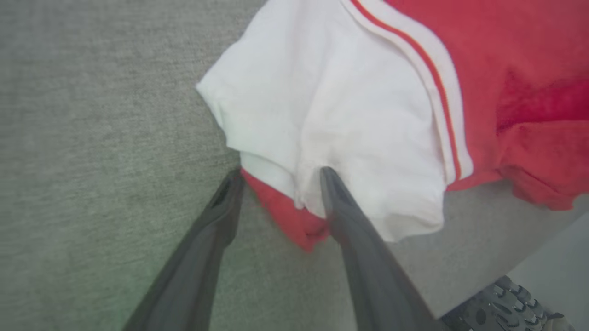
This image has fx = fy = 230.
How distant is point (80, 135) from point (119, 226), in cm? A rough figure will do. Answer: About 4 cm.
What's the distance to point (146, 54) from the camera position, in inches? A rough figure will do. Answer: About 4 in.
